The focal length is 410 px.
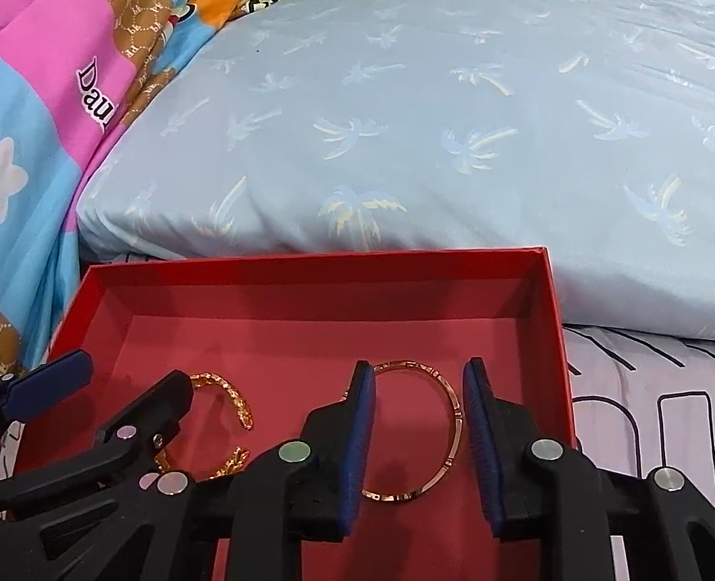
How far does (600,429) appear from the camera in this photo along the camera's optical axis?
0.457ft

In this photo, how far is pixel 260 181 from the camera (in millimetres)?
224

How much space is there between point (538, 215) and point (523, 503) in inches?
5.53

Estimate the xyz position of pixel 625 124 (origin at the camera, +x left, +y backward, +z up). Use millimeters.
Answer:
(-163, -197, 104)

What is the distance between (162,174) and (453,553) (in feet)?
0.948

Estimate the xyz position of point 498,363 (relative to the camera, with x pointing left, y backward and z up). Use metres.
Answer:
(-0.061, -0.168, -0.032)

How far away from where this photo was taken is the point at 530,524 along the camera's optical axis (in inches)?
2.45

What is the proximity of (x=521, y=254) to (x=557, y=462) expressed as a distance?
96mm

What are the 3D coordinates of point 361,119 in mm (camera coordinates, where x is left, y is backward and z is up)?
(0, -245, 109)

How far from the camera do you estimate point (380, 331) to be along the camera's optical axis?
192 mm

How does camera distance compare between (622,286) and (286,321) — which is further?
(286,321)

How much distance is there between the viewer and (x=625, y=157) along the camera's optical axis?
181mm

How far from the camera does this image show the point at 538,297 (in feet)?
0.495

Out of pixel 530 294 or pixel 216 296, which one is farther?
pixel 216 296

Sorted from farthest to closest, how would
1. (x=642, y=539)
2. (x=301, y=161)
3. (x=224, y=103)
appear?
(x=224, y=103), (x=301, y=161), (x=642, y=539)

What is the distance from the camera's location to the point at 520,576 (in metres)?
0.115

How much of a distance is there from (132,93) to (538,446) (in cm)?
45.4

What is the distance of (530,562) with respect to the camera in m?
0.117

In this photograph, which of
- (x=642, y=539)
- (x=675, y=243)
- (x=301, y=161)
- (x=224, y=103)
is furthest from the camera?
(x=224, y=103)

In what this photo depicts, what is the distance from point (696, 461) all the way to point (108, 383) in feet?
1.007

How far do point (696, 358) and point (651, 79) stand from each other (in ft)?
0.744

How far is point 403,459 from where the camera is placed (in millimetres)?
156

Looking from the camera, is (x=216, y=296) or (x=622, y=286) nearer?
(x=622, y=286)
